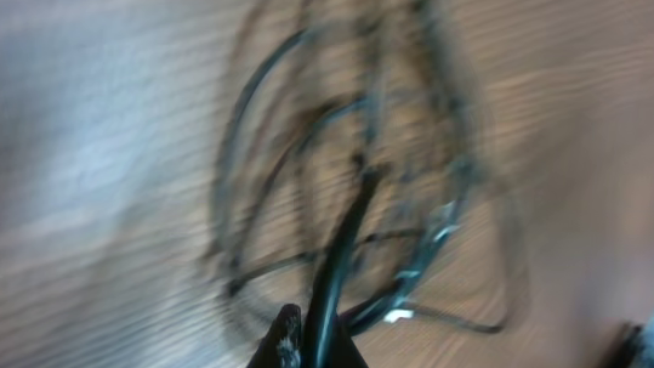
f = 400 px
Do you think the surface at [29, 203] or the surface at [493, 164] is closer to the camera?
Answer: The surface at [29, 203] sits closer.
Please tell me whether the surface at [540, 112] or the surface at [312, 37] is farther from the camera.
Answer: I'd go with the surface at [540, 112].
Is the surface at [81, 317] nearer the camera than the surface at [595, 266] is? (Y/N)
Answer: Y
